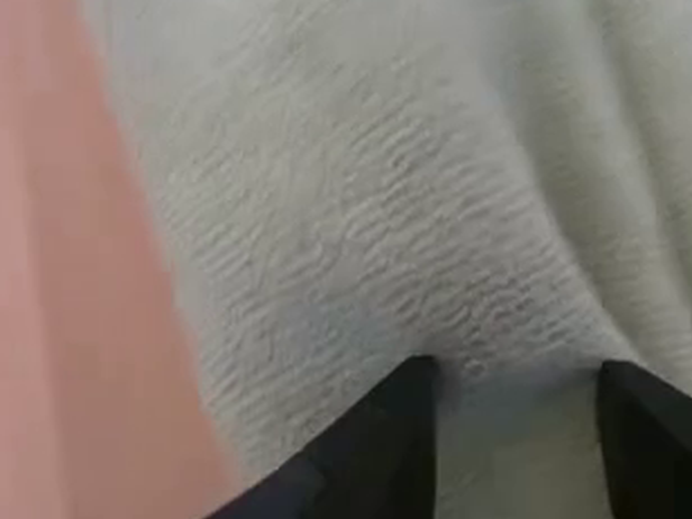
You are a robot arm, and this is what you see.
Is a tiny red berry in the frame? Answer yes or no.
No

Where in the image do you see the green towel, and how far from the camera (in inches)?
<513, 362>, 4.3 inches

I want to know how far the spot at <61, 306> is from the spot at <210, 313>.
Estimated: 1.7 inches.

Which is closer: the spot at <531, 241>, the spot at <365, 493>?
That would be the spot at <365, 493>.

